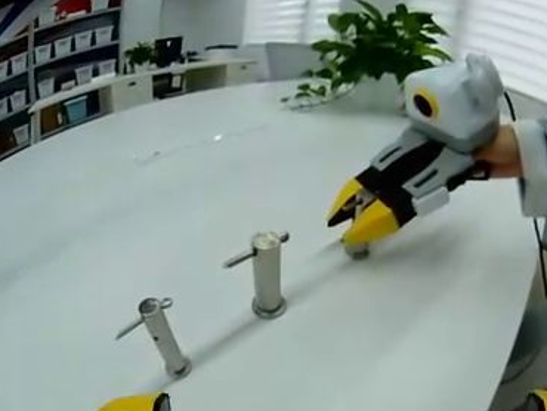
**Question:** is the point at (469, 101) further away than 10 cm from cam
Yes or no?
**Answer:** Yes

**Question:** Let me know the depth of the point at (87, 346).
**Answer:** Approximately 20.0 cm

**Question:** Identify the one closer to the camera: the point at (426, 17) or the point at (318, 246).
**Answer:** The point at (318, 246)

**Question:** Hey, which is nearer the camera, the point at (252, 111) or the point at (179, 83)?
**Answer:** The point at (252, 111)

**Question:** What is the distance between the point at (252, 111) and the point at (87, 346), measured point to point?
**Answer:** Approximately 71.1 cm

**Question:** Estimate how far from the lens the point at (448, 51) is.
**Answer:** Approximately 201.0 cm

